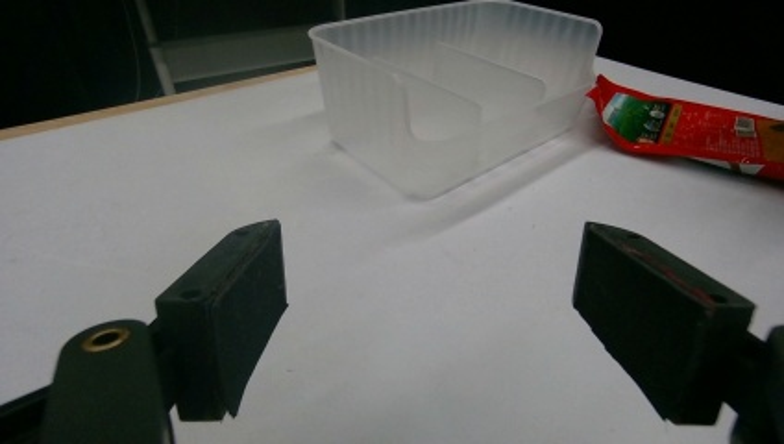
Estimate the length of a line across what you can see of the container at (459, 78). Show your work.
Actual span ≈ 24.9 cm
Edges: (327, 119), (593, 74)
Span in pixels = √((593 − 327)² + (119 − 74)²) = 270 px
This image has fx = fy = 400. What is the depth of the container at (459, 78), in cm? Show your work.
Depth = focal length × actual span ÷ span in pixels = 400 × 24.9 ÷ 270 = 36.9 cm
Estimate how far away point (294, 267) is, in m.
0.244
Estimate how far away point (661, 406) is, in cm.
7.3
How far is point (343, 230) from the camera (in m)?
0.271
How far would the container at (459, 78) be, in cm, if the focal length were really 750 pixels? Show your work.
Depth = focal length × actual span ÷ span in pixels = 750 × 24.9 ÷ 270 = 69.2 cm
